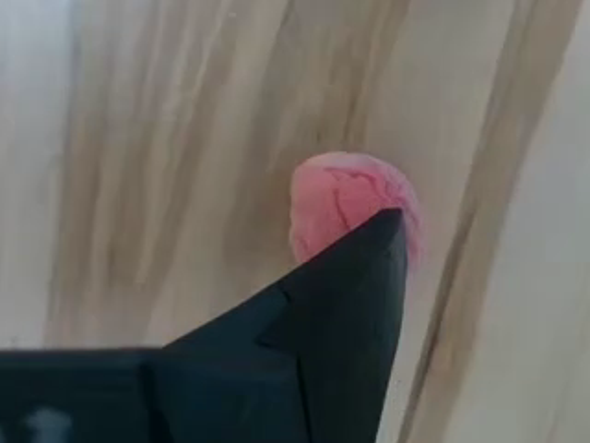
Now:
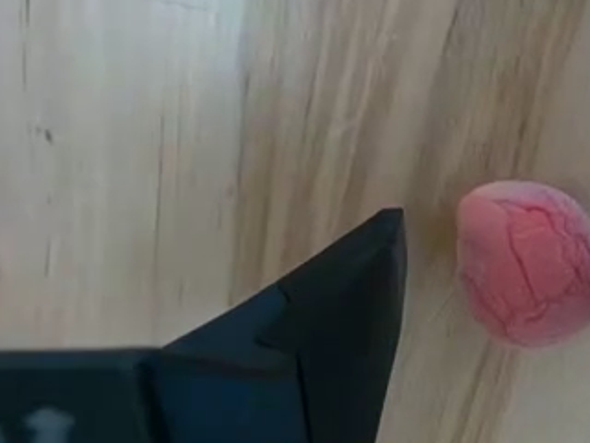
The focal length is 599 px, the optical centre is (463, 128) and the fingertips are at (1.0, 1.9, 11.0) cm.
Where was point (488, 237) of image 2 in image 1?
[318, 201]
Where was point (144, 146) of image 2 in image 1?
out of view
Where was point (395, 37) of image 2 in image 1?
[233, 15]
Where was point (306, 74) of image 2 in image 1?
[141, 46]
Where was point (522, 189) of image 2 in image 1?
[352, 159]
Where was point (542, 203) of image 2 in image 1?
[370, 172]
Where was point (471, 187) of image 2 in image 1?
[304, 157]
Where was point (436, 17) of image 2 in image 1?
out of view
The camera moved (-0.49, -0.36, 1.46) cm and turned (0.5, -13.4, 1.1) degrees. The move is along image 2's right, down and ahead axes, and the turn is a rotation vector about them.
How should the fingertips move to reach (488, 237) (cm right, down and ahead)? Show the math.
Same point in image 1: (318, 201)
Lens distortion: small
Without the rotation = (318, 201) rotated by (-0.5, 13.4, -1.1) degrees = (462, 206)
Disparity in y = 206 - 237 = -31 px
Pixels from centre = 206 - 128 = 78 px
Depth = (focal length * move down - pixels from centre * move ahead) / disparity = (599 * (-0.36) - 78 * 1.46) / (-31) = (-215.64 - 113.88) / (-31) = -329.52 / (-31) = 10.6 cm
Right of the camera = (x - centre x) * depth / focal length = (488 - 463) * 10.6 / 599 = 0.4 cm
Down from the camera = (y - centre y) * depth / focal length = (237 - 128) * 10.6 / 599 = 1.9 cm
Offset = (right, down, depth) - fingertips = (0.4, 1.9, 10.6) - (1.0, 1.9, 11.0) = (-0.6, 0.0, -0.4) cm
If I closed now, would that point be between the fingertips? yes
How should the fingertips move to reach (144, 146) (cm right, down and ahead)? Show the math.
Same point in image 1: out of view, so can't triangulate
Depth by eye ≈ 11.1 cm
Right of the camera = (x - centre x) * depth / focal length = (144 - 463) * 11.1 / 599 = -5.9 cm
Down from the camera = (y - centre y) * depth / focal length = (146 - 128) * 11.1 / 599 = 0.3 cm
Offset = (right, down, depth) - fingertips = (-5.9, 0.3, 11.1) - (1.0, 1.9, 11.0) = (-6.9, -1.6, 0.1) cm
If I closed now, would that point be between the fingertips? no
